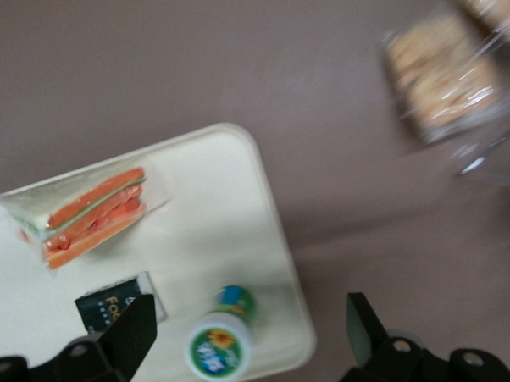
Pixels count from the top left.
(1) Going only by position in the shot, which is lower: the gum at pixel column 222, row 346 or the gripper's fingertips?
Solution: The gum at pixel column 222, row 346.
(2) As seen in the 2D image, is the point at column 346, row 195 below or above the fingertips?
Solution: Above.
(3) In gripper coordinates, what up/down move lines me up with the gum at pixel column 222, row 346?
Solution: Down by 8.9 cm.
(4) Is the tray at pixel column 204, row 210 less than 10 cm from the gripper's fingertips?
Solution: No.
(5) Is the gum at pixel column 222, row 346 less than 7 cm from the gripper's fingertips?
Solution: No.
